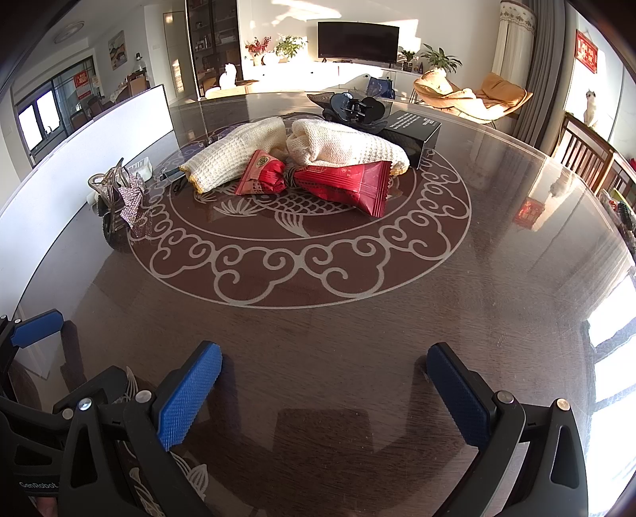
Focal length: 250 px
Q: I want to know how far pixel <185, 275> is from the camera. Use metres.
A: 0.142 m
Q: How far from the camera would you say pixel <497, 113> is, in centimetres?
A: 116.8 cm
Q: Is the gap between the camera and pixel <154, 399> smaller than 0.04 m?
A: no
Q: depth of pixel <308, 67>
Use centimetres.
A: 203.1 cm
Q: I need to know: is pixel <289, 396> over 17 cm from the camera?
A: no
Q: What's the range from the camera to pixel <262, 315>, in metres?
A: 0.126 m
